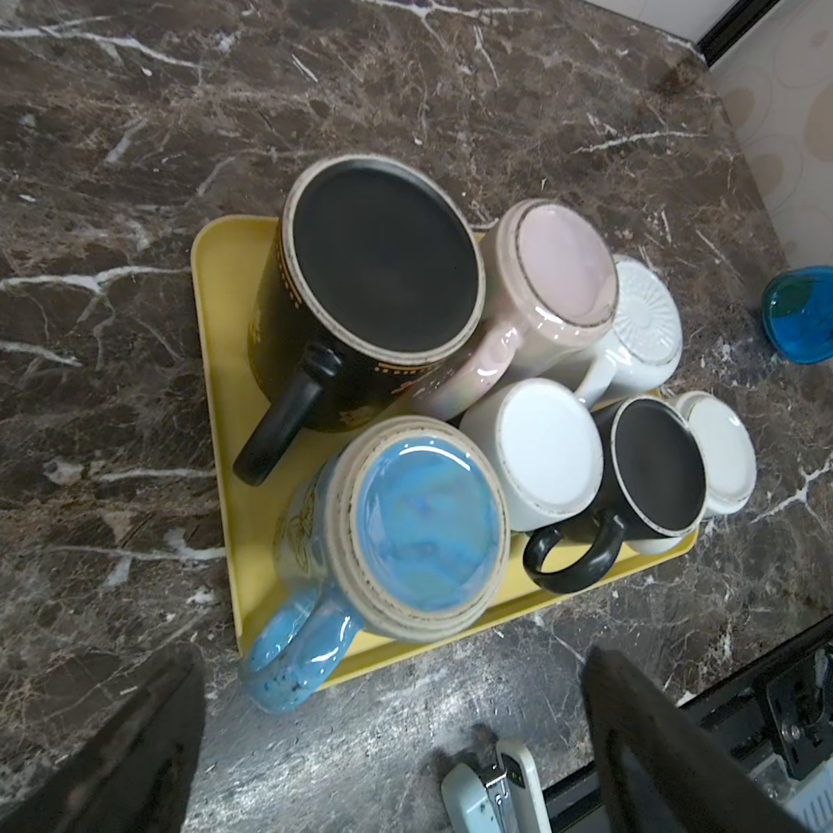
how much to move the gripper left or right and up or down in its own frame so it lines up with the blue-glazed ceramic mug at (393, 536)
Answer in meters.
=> right 0.001 meters, down 0.029 meters
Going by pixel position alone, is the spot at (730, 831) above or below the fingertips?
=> below
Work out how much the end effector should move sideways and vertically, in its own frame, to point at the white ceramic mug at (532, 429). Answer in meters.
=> right 0.072 meters, down 0.023 meters
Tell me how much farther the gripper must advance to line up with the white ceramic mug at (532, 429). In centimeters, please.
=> around 14.6 centimeters
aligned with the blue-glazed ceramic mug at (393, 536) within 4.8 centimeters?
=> yes
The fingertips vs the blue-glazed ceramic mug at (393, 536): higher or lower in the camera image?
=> lower
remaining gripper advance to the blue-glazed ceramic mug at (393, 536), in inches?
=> around 3.1 inches
